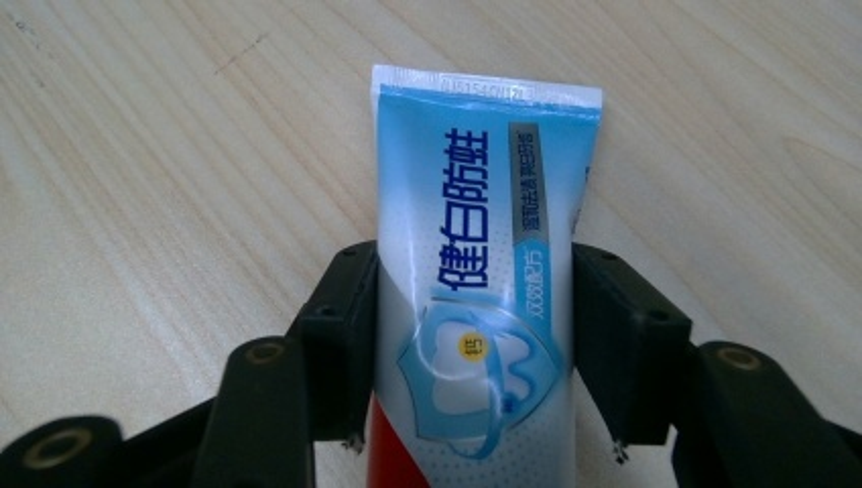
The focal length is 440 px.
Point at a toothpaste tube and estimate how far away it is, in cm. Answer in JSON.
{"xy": [486, 139], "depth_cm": 11.2}
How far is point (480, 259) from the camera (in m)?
0.10
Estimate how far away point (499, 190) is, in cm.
10.7
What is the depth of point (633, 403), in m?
0.07
